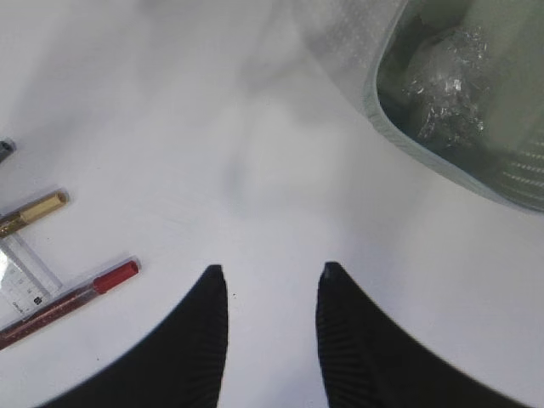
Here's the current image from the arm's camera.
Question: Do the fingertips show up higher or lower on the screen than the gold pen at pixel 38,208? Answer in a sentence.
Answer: The fingertips are lower in the image.

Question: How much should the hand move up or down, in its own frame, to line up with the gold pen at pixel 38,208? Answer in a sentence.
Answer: The gripper's vertical error to the gold pen at pixel 38,208, expressed in its own frame, is 3.1 in down.

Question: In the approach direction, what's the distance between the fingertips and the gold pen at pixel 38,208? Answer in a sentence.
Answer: The gripper's remaining advance to be level with the gold pen at pixel 38,208 is 7.8 in.

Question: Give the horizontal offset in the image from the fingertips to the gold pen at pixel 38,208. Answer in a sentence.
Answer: Seen from the wrist camera, the gold pen at pixel 38,208 is offset from the fingertips by 7.0 in to the left.

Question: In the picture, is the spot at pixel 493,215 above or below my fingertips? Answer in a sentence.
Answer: The spot at pixel 493,215 appears above the fingertips in the picture.

